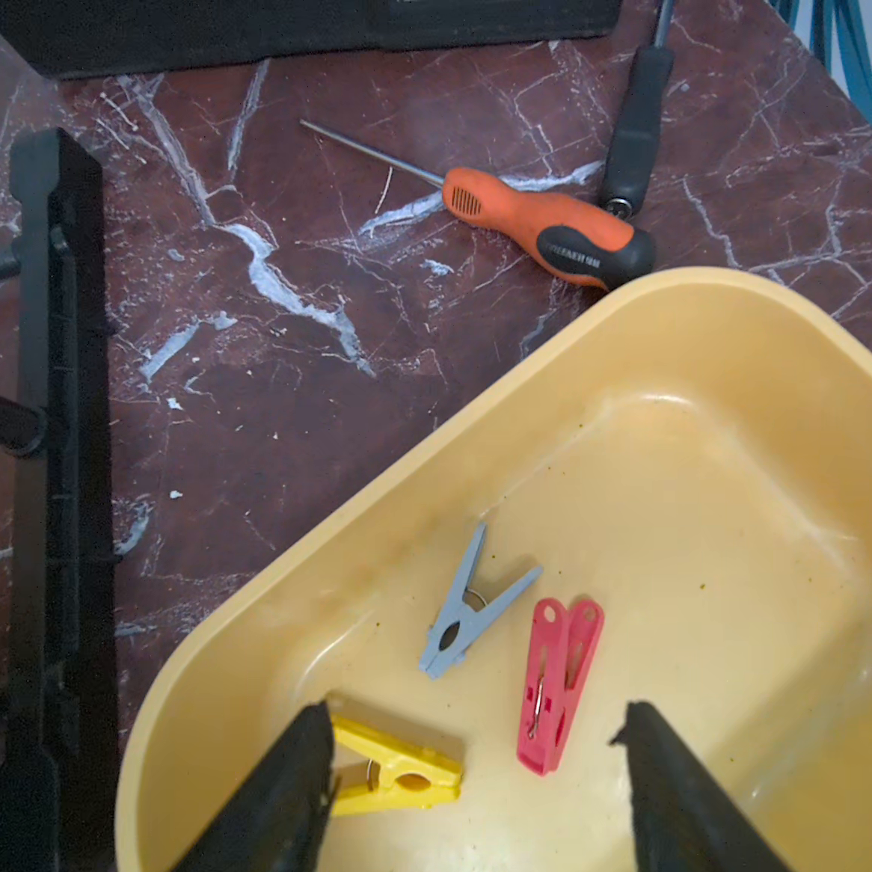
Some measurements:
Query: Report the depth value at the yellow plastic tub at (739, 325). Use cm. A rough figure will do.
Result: From the viewpoint of this photo, the yellow plastic tub at (739, 325) is 17 cm away.
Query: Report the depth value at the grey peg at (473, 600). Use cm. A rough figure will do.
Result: From the viewpoint of this photo, the grey peg at (473, 600) is 20 cm away.
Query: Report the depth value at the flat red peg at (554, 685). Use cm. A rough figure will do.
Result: From the viewpoint of this photo, the flat red peg at (554, 685) is 18 cm away.
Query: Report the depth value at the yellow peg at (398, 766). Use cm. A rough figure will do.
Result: From the viewpoint of this photo, the yellow peg at (398, 766) is 18 cm away.
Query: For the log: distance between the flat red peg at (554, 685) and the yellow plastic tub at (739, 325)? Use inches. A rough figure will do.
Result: Measured in 3D, the distance from the flat red peg at (554, 685) to the yellow plastic tub at (739, 325) is 5 in.
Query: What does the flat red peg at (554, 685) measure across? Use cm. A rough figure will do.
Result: The width of the flat red peg at (554, 685) is 2 cm.
